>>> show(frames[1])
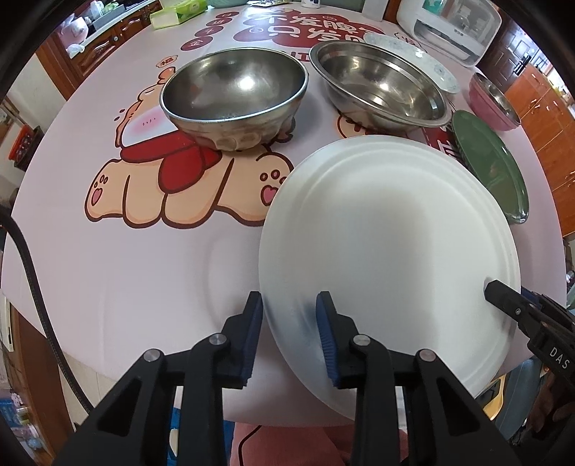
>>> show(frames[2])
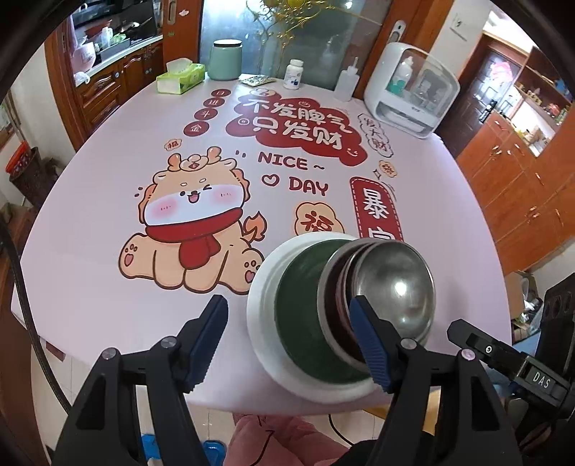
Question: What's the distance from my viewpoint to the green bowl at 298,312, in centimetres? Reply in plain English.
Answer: The z-distance from the camera to the green bowl at 298,312 is 23.8 centimetres.

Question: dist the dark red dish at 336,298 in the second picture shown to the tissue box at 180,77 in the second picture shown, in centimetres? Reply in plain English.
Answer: The distance of the dark red dish at 336,298 in the second picture shown from the tissue box at 180,77 in the second picture shown is about 65.5 centimetres.

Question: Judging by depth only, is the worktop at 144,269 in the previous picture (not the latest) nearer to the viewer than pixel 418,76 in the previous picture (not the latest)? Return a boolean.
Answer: True

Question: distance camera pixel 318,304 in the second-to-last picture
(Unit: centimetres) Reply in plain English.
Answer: The depth of pixel 318,304 in the second-to-last picture is 11.0 centimetres.

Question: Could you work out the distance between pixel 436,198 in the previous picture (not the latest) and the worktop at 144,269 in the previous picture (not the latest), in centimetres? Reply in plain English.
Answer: The straight-line distance between pixel 436,198 in the previous picture (not the latest) and the worktop at 144,269 in the previous picture (not the latest) is 24.3 centimetres.

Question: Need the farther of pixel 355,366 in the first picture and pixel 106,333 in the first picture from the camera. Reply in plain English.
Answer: Of pixel 355,366 in the first picture and pixel 106,333 in the first picture, the camera is farther from pixel 106,333 in the first picture.

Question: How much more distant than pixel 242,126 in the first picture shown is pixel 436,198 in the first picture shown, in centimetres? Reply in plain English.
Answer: Compared with pixel 242,126 in the first picture shown, pixel 436,198 in the first picture shown is farther from the lens by 3.6 centimetres.

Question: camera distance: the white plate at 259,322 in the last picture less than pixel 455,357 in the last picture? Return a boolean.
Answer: False

